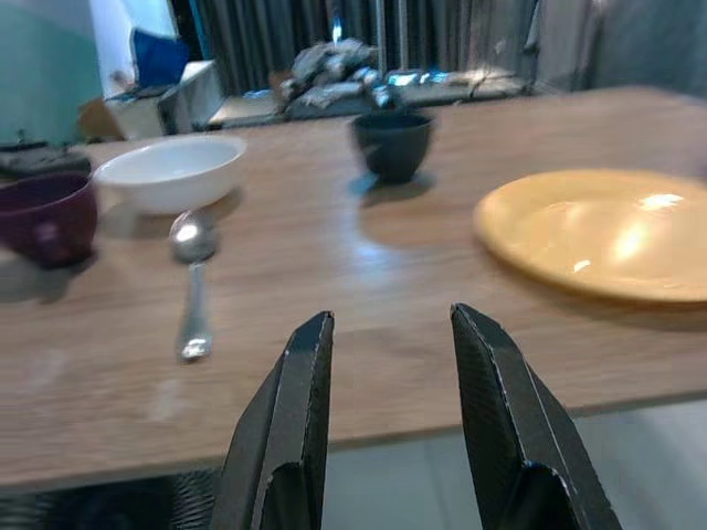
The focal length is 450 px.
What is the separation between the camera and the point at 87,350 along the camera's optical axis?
290 millimetres

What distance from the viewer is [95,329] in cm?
30.8

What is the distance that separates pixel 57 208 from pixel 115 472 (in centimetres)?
24.0

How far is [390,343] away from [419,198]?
21.7cm

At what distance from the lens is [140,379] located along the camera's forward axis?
0.859ft

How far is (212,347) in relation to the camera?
0.921 ft

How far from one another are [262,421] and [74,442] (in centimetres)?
21.3

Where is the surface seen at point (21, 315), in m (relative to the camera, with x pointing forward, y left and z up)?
(0.333, 0.253, -0.041)

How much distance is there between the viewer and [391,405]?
227mm

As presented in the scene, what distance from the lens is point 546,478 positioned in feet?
0.21

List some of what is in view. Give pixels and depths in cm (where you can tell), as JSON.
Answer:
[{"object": "plate", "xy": [597, 233]}, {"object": "spoon", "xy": [194, 283], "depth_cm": 34.6}]

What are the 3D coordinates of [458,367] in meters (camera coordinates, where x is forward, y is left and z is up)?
(0.101, -0.022, -0.024)

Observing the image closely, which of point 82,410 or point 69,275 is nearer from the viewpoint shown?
point 82,410

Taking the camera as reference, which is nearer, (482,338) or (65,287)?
(482,338)

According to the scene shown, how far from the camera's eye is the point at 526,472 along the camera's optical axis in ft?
0.21

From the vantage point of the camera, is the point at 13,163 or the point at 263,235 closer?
the point at 263,235

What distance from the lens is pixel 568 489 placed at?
0.06 m

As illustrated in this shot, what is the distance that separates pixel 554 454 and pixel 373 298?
243 millimetres
